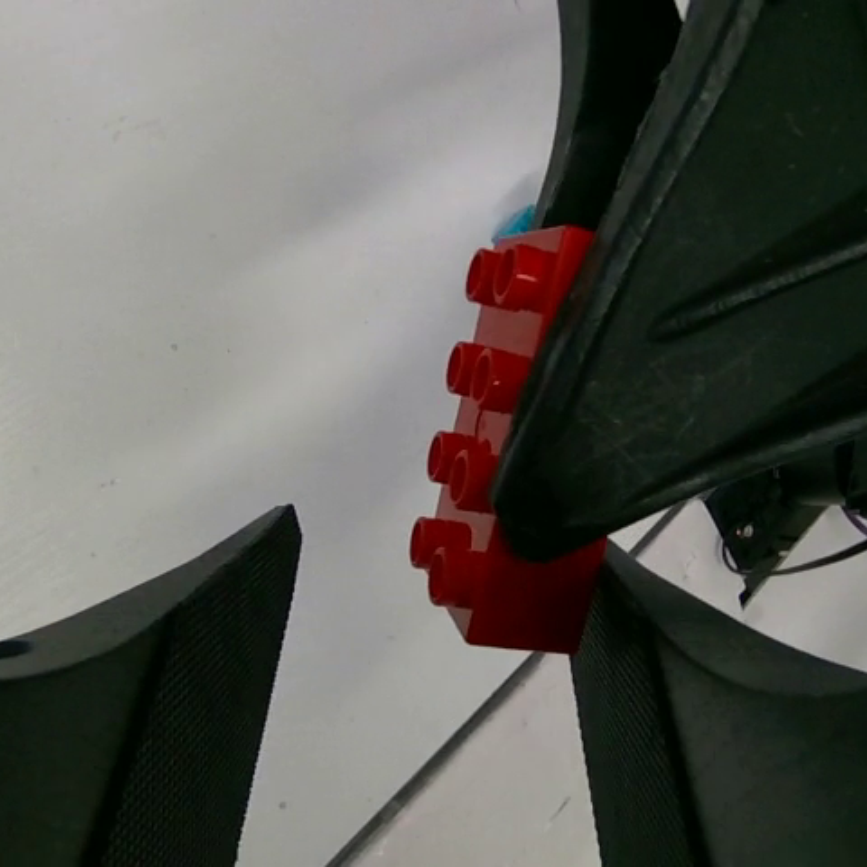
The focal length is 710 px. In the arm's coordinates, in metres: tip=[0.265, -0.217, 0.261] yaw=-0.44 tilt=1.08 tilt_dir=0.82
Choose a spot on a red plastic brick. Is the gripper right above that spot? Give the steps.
Red plastic brick: pixel (504, 600)
Spot straight below the gripper: (424, 521)
Gap right in the image ≈ -0.009 m, ignoring height (the point only appears right of the landing spot because of the viewpoint)
Gap up in the image ≈ -0.011 m
Image right, in the arm's axes = (cos(yaw), sin(yaw)) = (cos(-0.44), sin(-0.44)) = (0.905, -0.426)
Image up, in the arm's axes = (-sin(yaw), cos(yaw)) = (0.426, 0.905)
Move = gap right × image right + gap up × image up = -0.009 × (0.905, -0.426) + (-0.011) × (0.426, 0.905) = (-0.013, -0.006) m
Goal = tip + move = (0.265, -0.217) + (-0.013, -0.006) = (0.252, -0.223) m
Length of the move = √((-0.013)² + (-0.006)²) = 0.014 m
Lined up (within 0.02 m)? 0.014 < 0.02, so yes
